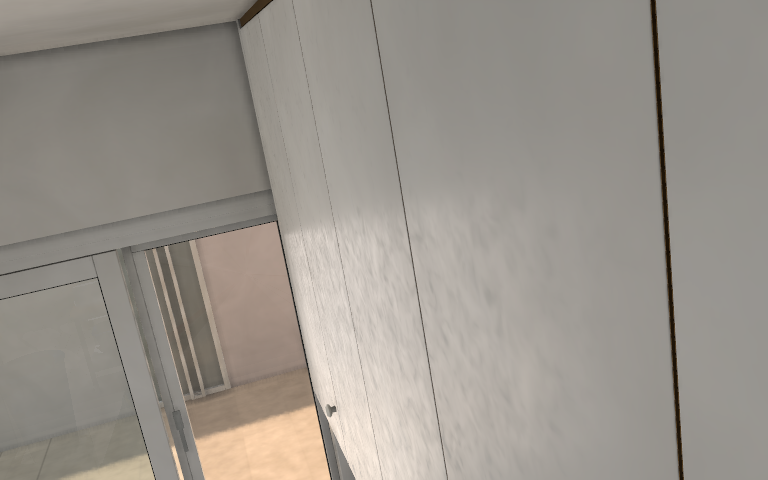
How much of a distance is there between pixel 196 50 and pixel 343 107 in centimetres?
125.8

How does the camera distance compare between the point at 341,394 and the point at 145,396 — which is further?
the point at 145,396

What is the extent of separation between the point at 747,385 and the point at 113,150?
2.05m

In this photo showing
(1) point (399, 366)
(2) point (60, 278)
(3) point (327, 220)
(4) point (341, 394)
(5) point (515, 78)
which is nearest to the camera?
(5) point (515, 78)

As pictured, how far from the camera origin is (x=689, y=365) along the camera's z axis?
0.38m

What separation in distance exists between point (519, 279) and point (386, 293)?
479 millimetres

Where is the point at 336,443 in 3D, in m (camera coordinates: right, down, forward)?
(-0.174, 0.747, 2.542)

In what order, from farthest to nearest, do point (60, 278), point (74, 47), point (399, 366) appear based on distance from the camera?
point (60, 278) → point (74, 47) → point (399, 366)

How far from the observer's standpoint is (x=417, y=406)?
39.59 inches

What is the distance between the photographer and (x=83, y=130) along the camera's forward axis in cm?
206.1

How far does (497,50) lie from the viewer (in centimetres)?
51.0

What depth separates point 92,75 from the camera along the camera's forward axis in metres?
2.04

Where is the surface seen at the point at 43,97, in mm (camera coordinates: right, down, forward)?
(-990, -414, 2012)

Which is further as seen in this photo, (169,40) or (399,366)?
(169,40)

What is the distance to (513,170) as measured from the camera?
20.86 inches

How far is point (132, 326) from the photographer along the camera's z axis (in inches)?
88.39

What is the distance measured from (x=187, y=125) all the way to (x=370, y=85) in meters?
1.43

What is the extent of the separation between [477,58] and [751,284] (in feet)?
0.97

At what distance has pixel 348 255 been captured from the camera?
124.7 centimetres

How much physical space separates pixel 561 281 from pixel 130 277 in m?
2.01

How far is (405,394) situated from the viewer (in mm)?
1063

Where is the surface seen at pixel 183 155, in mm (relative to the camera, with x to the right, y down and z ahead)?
(-625, -263, 2157)

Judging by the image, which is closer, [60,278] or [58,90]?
[58,90]
